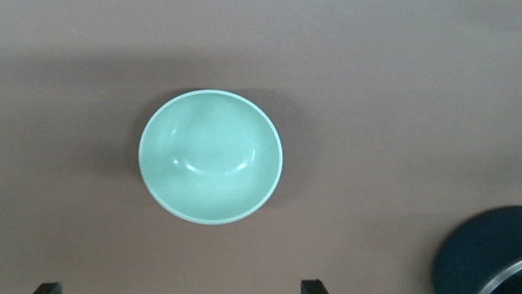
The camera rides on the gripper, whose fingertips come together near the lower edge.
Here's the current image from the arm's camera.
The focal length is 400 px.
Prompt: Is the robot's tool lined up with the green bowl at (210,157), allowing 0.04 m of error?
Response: Yes

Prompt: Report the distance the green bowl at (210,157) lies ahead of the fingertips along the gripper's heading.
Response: Approximately 0.263 m

